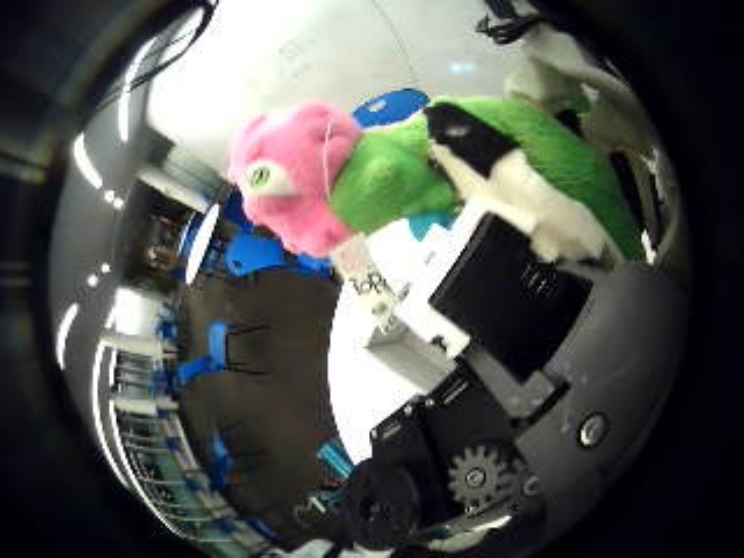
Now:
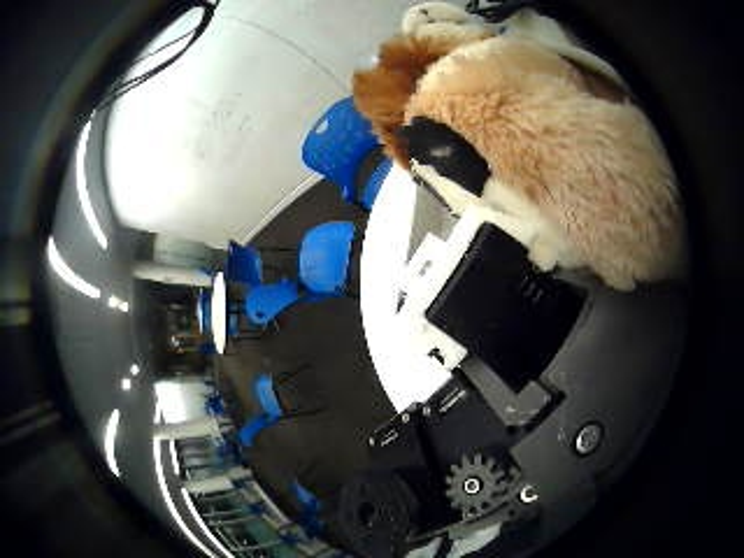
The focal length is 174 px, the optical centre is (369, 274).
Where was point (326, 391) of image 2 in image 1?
[274, 359]
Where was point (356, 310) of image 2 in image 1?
[334, 295]
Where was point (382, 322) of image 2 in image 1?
[353, 324]
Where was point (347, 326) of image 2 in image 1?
[318, 307]
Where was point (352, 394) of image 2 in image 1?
[297, 370]
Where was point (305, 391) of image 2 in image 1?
[254, 351]
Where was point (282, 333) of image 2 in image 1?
[254, 289]
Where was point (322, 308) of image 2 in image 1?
[300, 278]
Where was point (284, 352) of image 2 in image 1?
[249, 305]
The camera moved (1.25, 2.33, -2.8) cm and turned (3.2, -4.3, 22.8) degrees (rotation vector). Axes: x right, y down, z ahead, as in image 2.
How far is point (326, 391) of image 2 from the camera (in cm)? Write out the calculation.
Same point in image 1: (274, 359)
Lens distortion: too large to triangulate
Depth by eye ≈ 161.2 cm
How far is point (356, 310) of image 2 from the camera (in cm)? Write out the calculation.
Same point in image 1: (334, 295)
Lens distortion: small
Corrected for the turn = (334, 295) rotated by (-3.2, 4.3, -22.8) degrees = (360, 314)
Parallax in x = 360 - 356 = 4 px, too small to triangulate
Depth by eye ≈ 157.3 cm
